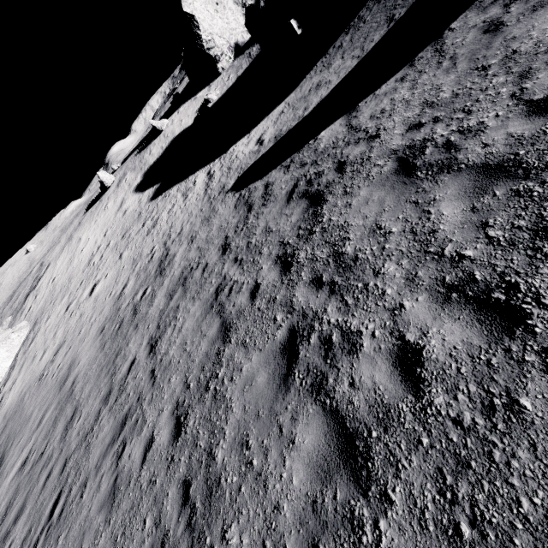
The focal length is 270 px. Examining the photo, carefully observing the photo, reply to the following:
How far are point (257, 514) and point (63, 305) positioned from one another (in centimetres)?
2444

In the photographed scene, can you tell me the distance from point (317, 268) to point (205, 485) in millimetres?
4087

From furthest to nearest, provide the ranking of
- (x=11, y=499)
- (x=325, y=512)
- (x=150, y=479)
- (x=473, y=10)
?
1. (x=11, y=499)
2. (x=473, y=10)
3. (x=150, y=479)
4. (x=325, y=512)

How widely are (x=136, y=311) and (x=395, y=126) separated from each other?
12.0 m

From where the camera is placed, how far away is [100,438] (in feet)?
25.5

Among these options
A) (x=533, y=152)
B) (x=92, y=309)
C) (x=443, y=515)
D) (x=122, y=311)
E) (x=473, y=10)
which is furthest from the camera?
(x=92, y=309)

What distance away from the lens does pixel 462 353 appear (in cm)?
281

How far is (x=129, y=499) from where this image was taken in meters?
5.36

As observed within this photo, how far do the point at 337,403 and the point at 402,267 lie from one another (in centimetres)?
210

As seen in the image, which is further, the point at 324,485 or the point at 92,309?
the point at 92,309

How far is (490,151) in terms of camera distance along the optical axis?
4090 millimetres

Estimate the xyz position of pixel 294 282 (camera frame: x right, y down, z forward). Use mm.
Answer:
(439, 170, 5734)

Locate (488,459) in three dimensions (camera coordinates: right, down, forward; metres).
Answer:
(1.74, 1.51, 2.23)

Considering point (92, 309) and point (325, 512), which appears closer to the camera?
point (325, 512)

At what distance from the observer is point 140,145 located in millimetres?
35750

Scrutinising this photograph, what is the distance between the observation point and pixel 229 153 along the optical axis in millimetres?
19188

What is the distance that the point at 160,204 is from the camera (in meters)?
22.1

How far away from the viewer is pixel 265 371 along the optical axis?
15.6ft

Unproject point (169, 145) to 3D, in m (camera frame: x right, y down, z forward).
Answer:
(-11.32, -13.91, 29.58)

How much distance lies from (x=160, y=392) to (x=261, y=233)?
5227mm

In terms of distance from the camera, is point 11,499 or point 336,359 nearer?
point 336,359

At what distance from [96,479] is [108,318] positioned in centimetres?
943

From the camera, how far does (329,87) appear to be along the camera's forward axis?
12922 millimetres
